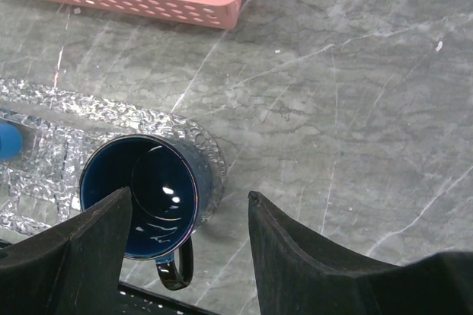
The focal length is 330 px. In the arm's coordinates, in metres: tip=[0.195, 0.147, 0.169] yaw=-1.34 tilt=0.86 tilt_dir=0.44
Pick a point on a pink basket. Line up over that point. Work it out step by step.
Pink basket: at (173, 0)
Going straight down, the gripper lands at: (235, 169)
Offset right in the picture ≈ -0.034 m
Offset up in the picture ≈ 0.124 m
Picture right, in the arm's axes = (cos(yaw), sin(yaw)) = (cos(-1.34), sin(-1.34)) = (0.229, -0.973)
Picture up, in the arm's axes = (-sin(yaw), cos(yaw)) = (0.973, 0.229)
Move = offset right × picture right + offset up × picture up = -0.034 × (0.229, -0.973) + 0.124 × (0.973, 0.229) = (0.113, 0.061) m
Goal = tip + move = (0.195, 0.147) + (0.113, 0.061) = (0.308, 0.208) m
Distance to move = √(0.113² + 0.061²) = 0.128 m
Lined up to begin with (within 0.02 m)? 0.128 ≥ 0.02, so no
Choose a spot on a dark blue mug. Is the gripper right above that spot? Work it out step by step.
Dark blue mug: at (152, 163)
Going straight down, the gripper lands at: (235, 169)
Offset right in the picture ≈ -0.074 m
Offset up in the picture ≈ 0.005 m
Picture right, in the arm's axes = (cos(yaw), sin(yaw)) = (cos(-1.34), sin(-1.34)) = (0.229, -0.973)
Picture up, in the arm's axes = (-sin(yaw), cos(yaw)) = (0.973, 0.229)
Move = offset right × picture right + offset up × picture up = -0.074 × (0.229, -0.973) + 0.005 × (0.973, 0.229) = (-0.012, 0.073) m
Goal = tip + move = (0.195, 0.147) + (-0.012, 0.073) = (0.183, 0.220) m
Distance to move = √((-0.012)² + 0.073²) = 0.074 m
Lined up (within 0.02 m)? 0.074 ≥ 0.02, so no
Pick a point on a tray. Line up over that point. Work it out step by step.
Tray: at (20, 190)
Going straight down, the gripper lands at: (235, 169)
Offset right in the picture ≈ -0.229 m
Offset up in the picture ≈ -0.027 m
Picture right, in the arm's axes = (cos(yaw), sin(yaw)) = (cos(-1.34), sin(-1.34)) = (0.229, -0.973)
Picture up, in the arm's axes = (-sin(yaw), cos(yaw)) = (0.973, 0.229)
Move = offset right × picture right + offset up × picture up = -0.229 × (0.229, -0.973) + (-0.027) × (0.973, 0.229) = (-0.079, 0.217) m
Goal = tip + move = (0.195, 0.147) + (-0.079, 0.217) = (0.116, 0.364) m
Distance to move = √((-0.079)² + 0.217²) = 0.231 m
Lined up to begin with (within 0.02 m)? 0.231 ≥ 0.02, so no
